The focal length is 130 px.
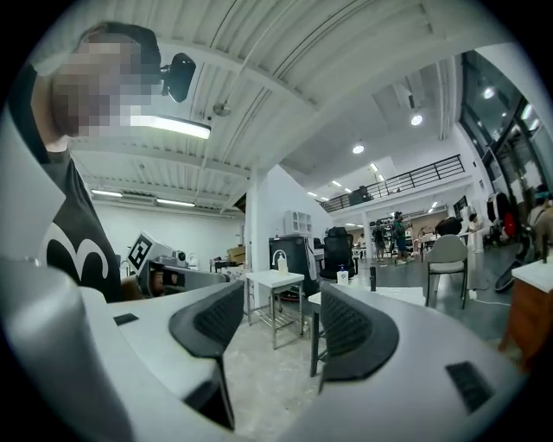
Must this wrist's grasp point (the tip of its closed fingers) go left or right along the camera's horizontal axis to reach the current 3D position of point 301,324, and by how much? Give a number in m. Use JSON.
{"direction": "right", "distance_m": 0.292}

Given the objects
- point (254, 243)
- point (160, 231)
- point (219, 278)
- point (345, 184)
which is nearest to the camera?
point (219, 278)

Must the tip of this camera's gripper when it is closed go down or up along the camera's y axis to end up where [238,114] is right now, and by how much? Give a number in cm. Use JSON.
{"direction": "up", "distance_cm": 150.8}

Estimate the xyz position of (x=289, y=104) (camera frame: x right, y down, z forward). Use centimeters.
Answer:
(14.4, -150.6, 136.9)

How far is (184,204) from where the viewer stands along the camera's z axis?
3566 mm

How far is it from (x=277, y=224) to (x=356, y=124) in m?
5.587

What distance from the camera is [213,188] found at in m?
3.567

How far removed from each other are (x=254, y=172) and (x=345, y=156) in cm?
621.8

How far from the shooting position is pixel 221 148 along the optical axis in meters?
2.085

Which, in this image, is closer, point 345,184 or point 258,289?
point 258,289

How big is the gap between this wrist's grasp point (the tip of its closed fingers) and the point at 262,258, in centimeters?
215.6

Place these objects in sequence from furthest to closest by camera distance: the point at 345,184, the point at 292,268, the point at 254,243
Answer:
the point at 345,184 > the point at 254,243 > the point at 292,268

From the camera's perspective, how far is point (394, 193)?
192.82 inches

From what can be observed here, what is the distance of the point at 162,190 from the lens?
295.6 centimetres

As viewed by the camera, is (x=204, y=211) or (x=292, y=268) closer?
(x=292, y=268)

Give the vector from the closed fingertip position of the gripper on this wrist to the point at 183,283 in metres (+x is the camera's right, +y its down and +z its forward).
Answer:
(-0.132, 0.042, 0.048)

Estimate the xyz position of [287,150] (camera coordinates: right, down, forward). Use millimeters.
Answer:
(151, -1112, 1965)

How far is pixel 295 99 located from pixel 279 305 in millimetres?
2852

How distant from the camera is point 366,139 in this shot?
5.143m

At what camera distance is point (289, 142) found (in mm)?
1775

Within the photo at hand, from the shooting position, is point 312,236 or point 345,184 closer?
point 312,236

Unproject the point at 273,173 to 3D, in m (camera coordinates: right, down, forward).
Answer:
(-0.140, -1.431, 3.912)

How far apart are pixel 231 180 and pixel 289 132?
210.2cm

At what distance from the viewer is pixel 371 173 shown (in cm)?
608.6

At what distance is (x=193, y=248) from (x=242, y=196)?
284.8 cm

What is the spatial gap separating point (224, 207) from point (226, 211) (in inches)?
29.94

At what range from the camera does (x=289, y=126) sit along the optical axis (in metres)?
1.686
